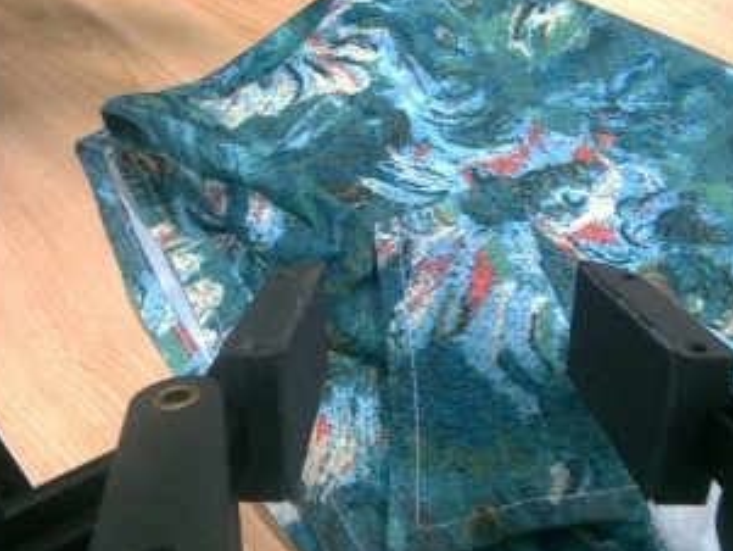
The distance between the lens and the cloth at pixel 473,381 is 12.0 centimeters.
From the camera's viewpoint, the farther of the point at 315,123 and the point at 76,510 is the point at 315,123.
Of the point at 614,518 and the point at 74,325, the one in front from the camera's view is the point at 614,518.
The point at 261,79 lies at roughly 20.6 centimeters from the camera.
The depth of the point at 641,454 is 7.3 centimeters.
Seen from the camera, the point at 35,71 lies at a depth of 22.4 centimeters.
